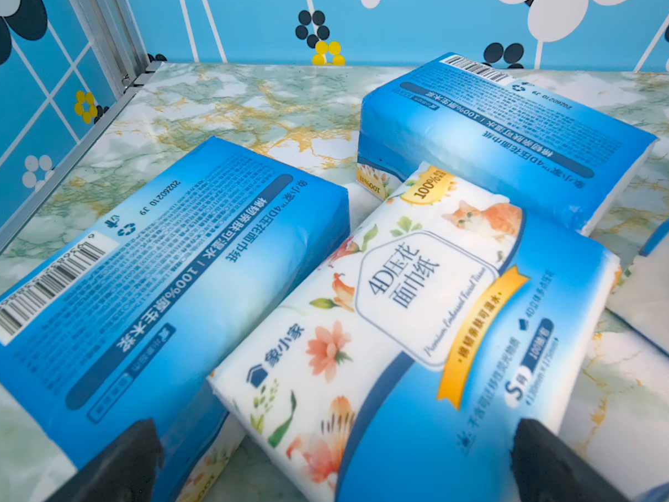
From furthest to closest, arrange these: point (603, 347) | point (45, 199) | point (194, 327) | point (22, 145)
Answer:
point (22, 145)
point (45, 199)
point (603, 347)
point (194, 327)

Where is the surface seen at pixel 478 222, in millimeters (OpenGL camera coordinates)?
(58, 11, -150)

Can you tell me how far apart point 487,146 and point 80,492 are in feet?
0.631

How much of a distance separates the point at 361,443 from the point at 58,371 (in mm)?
96

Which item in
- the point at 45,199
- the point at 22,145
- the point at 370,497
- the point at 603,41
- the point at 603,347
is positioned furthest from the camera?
the point at 603,41

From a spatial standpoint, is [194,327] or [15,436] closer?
[194,327]

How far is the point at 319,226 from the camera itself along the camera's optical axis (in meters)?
0.159

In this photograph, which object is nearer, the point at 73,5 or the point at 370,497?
the point at 370,497

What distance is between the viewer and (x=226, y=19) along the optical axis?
401 mm

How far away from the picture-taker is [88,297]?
0.434 feet

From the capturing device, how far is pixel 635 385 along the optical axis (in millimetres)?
182

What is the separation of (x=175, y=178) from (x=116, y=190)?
13.2 centimetres

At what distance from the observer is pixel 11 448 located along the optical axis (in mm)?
168

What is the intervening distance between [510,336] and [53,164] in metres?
0.421

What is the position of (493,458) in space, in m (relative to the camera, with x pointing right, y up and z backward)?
(0.041, -0.050, -0.101)

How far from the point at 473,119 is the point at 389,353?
0.450 ft

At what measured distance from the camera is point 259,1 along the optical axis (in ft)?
1.269

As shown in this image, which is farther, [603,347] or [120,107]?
[120,107]

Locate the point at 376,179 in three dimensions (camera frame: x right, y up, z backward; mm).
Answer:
(28, 45, -242)

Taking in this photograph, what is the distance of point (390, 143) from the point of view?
0.215 metres

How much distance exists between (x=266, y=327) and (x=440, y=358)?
0.185 feet

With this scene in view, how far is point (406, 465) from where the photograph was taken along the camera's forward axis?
3.93 inches

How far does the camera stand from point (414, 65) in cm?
40.9
